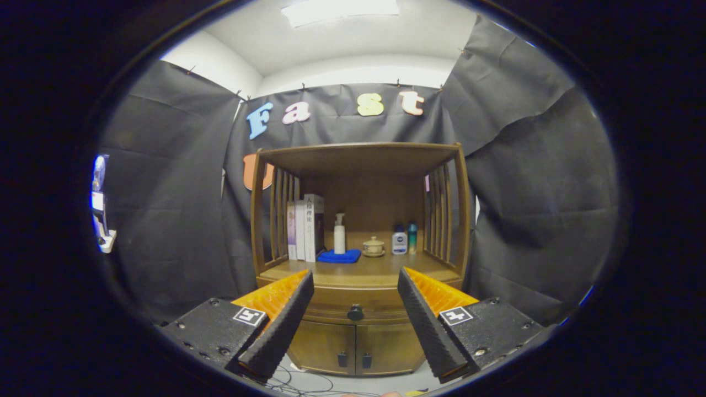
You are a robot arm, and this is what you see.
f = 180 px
> I need to know which is nearer the camera, the black knob at (355,313) or the blue cloth at (339,256).
black knob
> Please report how much more distance separates the camera from pixel (293,99) than from the white pump bottle at (340,234). Use m. Leave out the unit.
0.516
> Roughly how far is the teal-capped bottle at (412,237) from pixel (316,275) in the actual scene? Use m. Leave out the unit.
0.431
